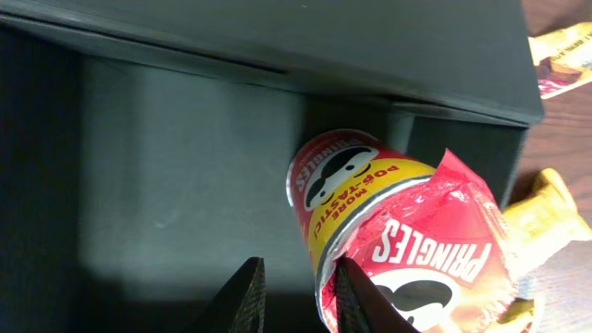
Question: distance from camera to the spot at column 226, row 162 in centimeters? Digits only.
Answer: 17

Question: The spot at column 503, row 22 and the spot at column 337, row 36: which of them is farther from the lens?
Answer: spot at column 503, row 22

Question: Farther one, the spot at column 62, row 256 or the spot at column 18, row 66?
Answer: spot at column 62, row 256

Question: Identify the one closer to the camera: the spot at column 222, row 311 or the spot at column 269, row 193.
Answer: spot at column 222, row 311

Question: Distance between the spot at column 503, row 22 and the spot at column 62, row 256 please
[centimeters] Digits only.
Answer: 23

